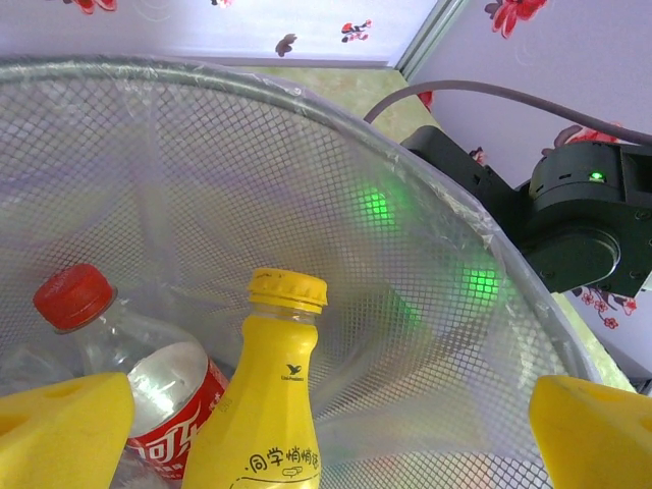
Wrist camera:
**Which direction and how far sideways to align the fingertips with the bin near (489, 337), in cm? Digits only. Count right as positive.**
6.5

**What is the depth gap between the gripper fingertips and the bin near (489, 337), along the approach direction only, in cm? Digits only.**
5.8

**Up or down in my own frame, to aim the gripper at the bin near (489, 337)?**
down

